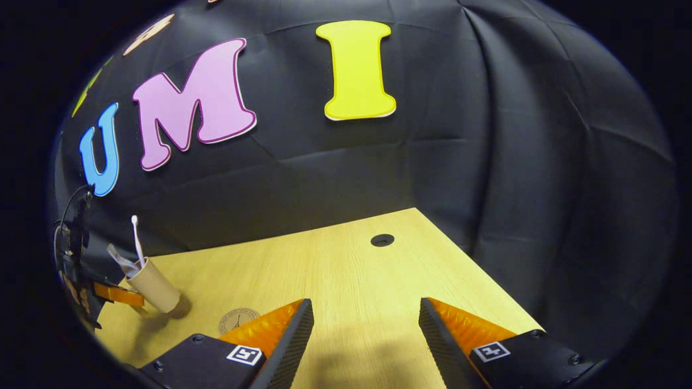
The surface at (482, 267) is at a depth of 51.4cm.
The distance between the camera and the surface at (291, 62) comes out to 38.0cm.
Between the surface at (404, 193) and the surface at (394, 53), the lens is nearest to the surface at (394, 53).
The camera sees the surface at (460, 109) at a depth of 45.3cm.
